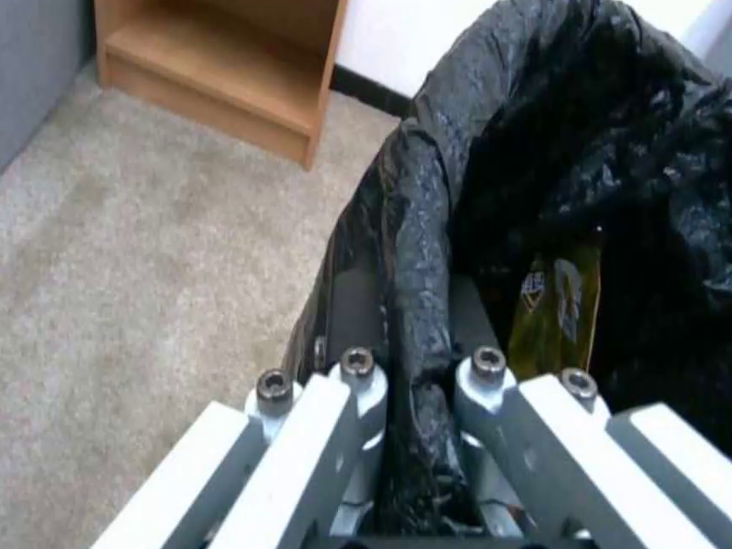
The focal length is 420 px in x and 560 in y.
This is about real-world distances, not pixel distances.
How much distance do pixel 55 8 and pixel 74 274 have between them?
1.079 ft

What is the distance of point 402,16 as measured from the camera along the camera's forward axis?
3.163 feet

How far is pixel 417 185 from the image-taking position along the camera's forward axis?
0.11 meters

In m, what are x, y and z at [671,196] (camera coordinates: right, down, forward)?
(0.135, -0.026, 0.183)

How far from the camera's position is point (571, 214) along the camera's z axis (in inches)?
7.81

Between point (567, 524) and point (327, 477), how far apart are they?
0.137 ft

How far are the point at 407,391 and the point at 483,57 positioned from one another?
0.290 ft

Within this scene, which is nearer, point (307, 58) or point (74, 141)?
point (74, 141)

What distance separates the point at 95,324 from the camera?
473 mm

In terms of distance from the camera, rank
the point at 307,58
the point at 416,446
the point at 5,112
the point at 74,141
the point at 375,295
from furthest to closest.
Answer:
the point at 307,58 → the point at 74,141 → the point at 5,112 → the point at 375,295 → the point at 416,446

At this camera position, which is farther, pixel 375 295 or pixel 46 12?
pixel 46 12

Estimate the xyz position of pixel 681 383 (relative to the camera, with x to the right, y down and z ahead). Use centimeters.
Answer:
(15.0, 3.9, 19.8)

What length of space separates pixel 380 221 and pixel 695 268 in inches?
6.12

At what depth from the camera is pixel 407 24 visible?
97.2 cm

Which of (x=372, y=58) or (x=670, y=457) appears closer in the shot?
(x=670, y=457)

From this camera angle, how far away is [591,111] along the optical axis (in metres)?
0.17

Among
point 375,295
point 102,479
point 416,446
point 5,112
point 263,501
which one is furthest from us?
point 5,112

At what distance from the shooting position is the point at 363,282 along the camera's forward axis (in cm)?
11.5

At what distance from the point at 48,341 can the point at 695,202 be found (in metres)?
0.56

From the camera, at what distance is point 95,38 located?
0.74m

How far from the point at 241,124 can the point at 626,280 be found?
2.298 feet

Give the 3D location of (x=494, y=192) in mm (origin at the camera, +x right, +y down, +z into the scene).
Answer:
(60, -29, 192)

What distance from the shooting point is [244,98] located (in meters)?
0.74
